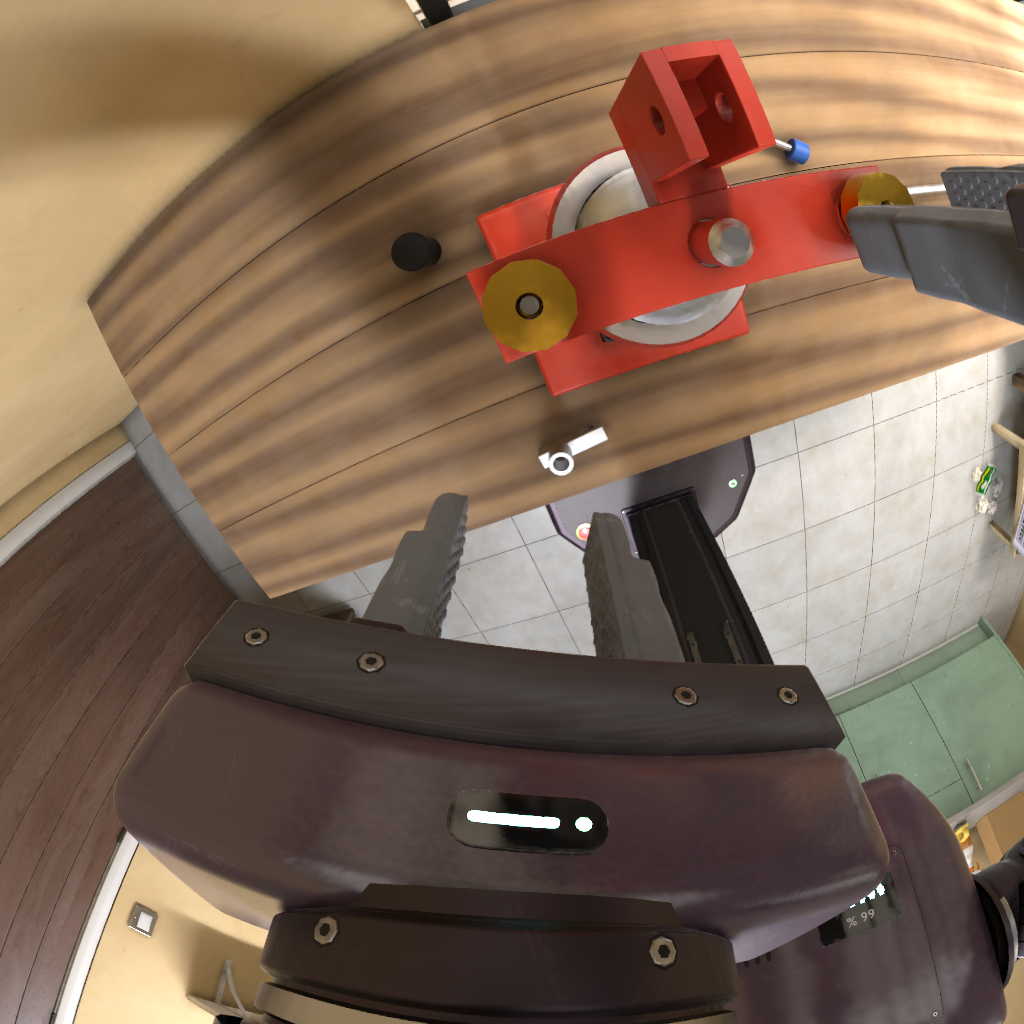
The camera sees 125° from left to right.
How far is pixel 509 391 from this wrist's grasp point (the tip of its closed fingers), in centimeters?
28.6

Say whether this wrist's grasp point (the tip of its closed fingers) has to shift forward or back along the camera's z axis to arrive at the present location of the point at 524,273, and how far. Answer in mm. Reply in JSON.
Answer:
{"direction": "back", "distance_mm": 34}

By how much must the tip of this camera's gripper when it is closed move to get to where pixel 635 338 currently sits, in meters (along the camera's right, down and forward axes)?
(0.060, -0.098, 0.070)

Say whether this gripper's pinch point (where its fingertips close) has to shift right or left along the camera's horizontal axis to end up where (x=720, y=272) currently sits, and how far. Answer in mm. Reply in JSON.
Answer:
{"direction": "right", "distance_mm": 68}

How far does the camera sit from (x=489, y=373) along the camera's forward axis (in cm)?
41.7

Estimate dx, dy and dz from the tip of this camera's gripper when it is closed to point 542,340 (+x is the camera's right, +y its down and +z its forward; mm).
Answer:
(4, -59, -23)

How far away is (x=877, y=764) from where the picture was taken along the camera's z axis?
1.40 metres

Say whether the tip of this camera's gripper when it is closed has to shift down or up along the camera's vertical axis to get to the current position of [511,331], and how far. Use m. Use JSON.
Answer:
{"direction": "up", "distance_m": 0.062}

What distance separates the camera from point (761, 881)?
0.04m

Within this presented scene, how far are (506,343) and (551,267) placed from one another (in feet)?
0.09

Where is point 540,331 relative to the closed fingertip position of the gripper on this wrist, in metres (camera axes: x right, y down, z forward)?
(0.004, -0.062, -0.024)

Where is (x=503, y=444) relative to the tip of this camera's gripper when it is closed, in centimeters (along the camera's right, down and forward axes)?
(-1.4, -7.1, 28.9)

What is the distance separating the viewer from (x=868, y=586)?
1.49 metres

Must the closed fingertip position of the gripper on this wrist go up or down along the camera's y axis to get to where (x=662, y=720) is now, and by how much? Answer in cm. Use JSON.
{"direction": "down", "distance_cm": 2.6}

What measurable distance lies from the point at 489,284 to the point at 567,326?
2.7 centimetres

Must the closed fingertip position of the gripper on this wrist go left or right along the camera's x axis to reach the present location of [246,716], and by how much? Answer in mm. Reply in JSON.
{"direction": "left", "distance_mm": 42}

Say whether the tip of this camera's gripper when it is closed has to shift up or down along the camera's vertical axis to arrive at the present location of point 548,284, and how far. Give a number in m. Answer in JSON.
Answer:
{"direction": "up", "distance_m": 0.075}

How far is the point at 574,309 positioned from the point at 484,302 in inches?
1.09

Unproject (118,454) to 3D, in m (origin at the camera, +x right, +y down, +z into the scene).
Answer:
(-1.422, -0.208, 1.277)

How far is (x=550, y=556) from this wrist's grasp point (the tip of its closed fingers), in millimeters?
1329
